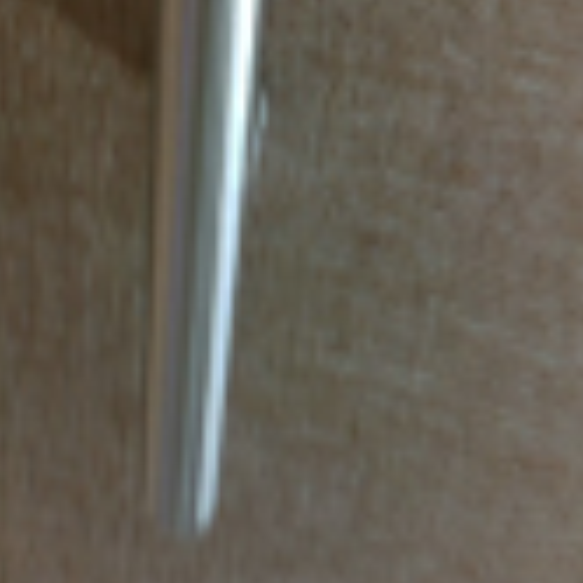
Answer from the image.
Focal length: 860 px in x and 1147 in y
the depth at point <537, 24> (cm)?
The depth is 12.1 cm.
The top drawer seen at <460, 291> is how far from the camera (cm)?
Looks like 14.6 cm.
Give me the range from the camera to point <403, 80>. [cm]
12.6 cm, roughly.
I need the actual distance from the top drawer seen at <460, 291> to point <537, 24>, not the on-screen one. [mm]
38 mm
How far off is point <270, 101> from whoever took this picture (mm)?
Maybe 128 mm.
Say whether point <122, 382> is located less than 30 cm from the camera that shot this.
Yes
